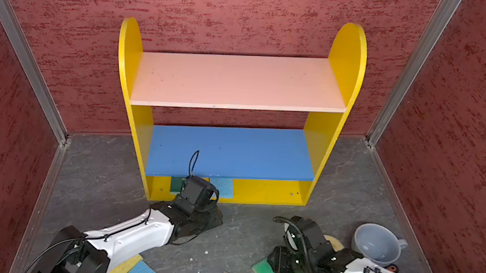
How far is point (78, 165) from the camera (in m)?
1.150
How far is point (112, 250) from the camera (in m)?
0.498
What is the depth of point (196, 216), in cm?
74.7
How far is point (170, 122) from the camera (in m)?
1.225
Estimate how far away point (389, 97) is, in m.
1.121
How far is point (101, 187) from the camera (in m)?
1.088
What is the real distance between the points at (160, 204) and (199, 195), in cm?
8.8
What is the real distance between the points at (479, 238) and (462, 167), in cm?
18.3
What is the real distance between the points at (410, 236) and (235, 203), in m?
0.568
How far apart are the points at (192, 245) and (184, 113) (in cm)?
49.0
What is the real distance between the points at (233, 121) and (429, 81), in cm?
62.2
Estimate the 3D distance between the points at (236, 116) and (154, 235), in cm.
71.5
